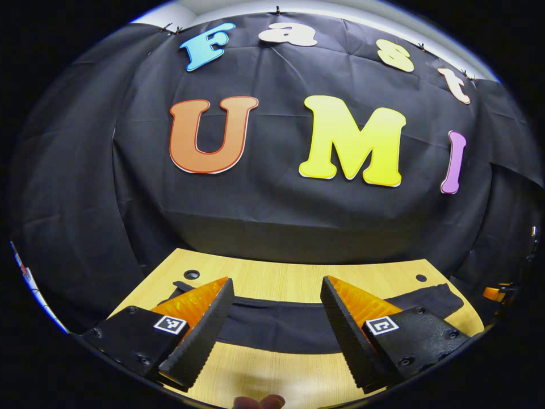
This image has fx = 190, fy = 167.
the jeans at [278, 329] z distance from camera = 30 centimeters.
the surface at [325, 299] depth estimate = 12 centimeters.
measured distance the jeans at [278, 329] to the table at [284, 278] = 22 centimeters.
